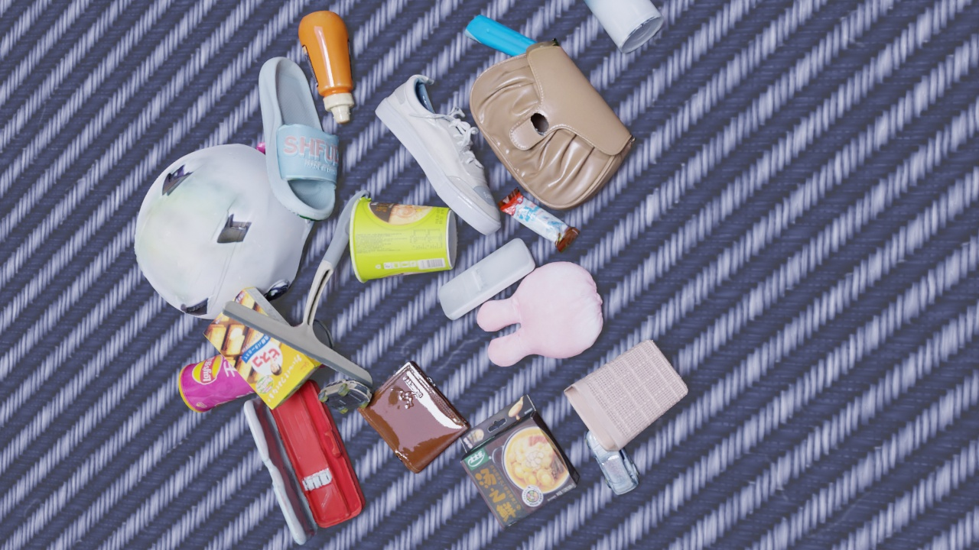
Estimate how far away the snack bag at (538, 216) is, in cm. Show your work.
Opposite edges: (506, 197), (572, 242)
Actual size across the line of sight ≈ 10.3 cm
Size in pixels = √((572 - 506)² + (242 - 197)²) = 80 px
Focal length ≈ 700 px
Distance = focal length · actual size / size in pixels = 700 · 10.3 / 80 = 90.1 cm
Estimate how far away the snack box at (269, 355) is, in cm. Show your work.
Opposite edges: (220, 314), (292, 395)
Actual size across the line of sight ≈ 14.2 cm
Size in pixels = √((292 - 220)² + (395 - 314)²) = 108 px
Distance = focal length · actual size / size in pixels = 700 · 14.2 / 108 = 92.0 cm
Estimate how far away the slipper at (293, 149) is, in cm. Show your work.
Opposite edges: (291, 60), (308, 219)
Actual size across the line of sight ≈ 21.6 cm
Size in pixels = √((308 - 291)² + (219 - 60)²) = 160 px
Distance = focal length · actual size / size in pixels = 700 · 21.6 / 160 = 94.5 cm
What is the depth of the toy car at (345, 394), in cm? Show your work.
Opposite edges: (324, 403), (368, 387)
Actual size across the line of sight ≈ 6.4 cm
Size in pixels = √((368 - 324)² + (403 - 387)²) = 47 px
Distance = focal length · actual size / size in pixels = 700 · 6.4 / 47 = 95.3 cm
